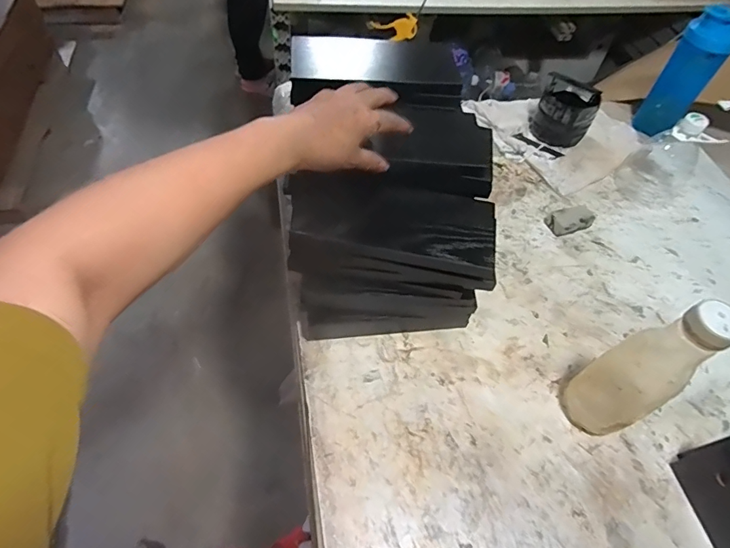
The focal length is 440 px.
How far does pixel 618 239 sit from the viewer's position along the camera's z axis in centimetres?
73.3

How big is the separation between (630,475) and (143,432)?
4.673 feet

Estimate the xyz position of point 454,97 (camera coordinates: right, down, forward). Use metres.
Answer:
(0.110, -0.218, 0.545)

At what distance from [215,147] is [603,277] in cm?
60.1

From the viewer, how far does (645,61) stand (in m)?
1.276

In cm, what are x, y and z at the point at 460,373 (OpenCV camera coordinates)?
(12.2, 12.7, 56.7)

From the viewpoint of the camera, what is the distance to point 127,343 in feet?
5.013

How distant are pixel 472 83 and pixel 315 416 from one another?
4.572 feet

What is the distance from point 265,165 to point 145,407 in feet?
4.632

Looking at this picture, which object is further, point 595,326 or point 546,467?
point 595,326

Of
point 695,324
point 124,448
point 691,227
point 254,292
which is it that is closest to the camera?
point 695,324

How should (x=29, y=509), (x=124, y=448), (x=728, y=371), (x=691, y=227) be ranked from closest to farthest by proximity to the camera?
1. (x=29, y=509)
2. (x=728, y=371)
3. (x=691, y=227)
4. (x=124, y=448)

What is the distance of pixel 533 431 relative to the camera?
1.744ft

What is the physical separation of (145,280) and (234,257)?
4.748 feet

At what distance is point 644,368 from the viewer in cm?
42.6

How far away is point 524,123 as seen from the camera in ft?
2.884

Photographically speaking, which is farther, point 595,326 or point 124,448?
point 124,448

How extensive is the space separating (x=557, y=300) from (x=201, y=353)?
4.275 ft

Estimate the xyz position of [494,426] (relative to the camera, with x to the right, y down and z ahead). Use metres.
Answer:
(0.155, 0.183, 0.530)

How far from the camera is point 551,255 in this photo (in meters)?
0.697

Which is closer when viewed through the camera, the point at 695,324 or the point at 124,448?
the point at 695,324

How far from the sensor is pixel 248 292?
1.678m

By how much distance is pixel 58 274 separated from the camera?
0.776 ft
